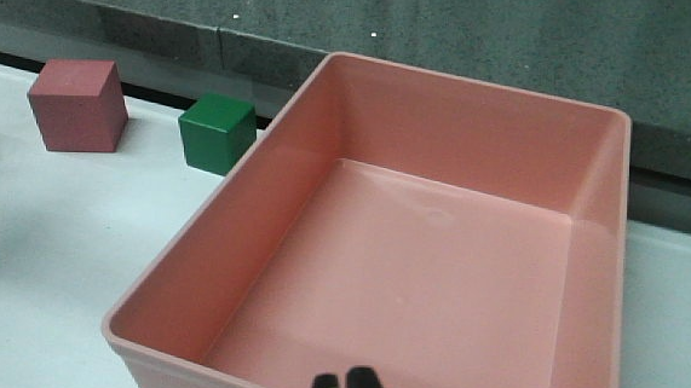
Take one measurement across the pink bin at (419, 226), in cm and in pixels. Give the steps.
Real span ≈ 23.8 cm
Edges: (172, 241), (618, 335)
Span in the image = sqrt((618 - 172)^2 + (335 - 241)^2) = 456 px
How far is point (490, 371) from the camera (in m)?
0.398
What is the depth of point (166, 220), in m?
0.490
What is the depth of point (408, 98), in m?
0.493
